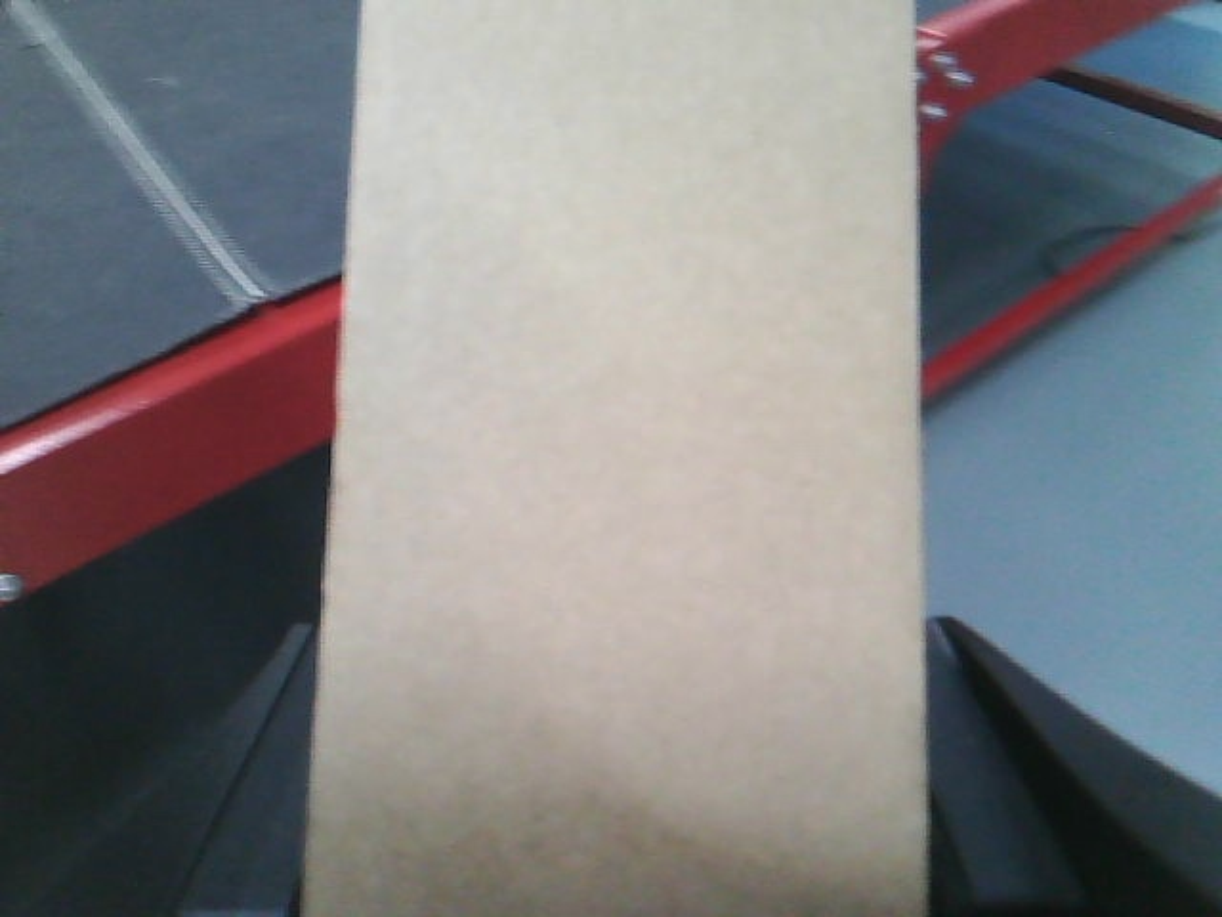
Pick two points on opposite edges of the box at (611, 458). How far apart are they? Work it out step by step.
Real span: about 5.1 cm
Edge pixels: (335, 458), (919, 458)
Span in the image = 919 - 335 = 584 px
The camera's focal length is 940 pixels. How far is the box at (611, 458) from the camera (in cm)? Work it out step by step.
Depth = focal length * real span / span in the image = 940 * 5.1 / 584 = 8.2 cm
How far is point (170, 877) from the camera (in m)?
0.07
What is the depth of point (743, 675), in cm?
8.0
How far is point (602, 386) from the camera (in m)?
0.08
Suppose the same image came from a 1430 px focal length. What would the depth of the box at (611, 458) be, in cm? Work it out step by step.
Depth = focal length * real span / span in the image = 1430 * 5.1 / 584 = 12.5 cm
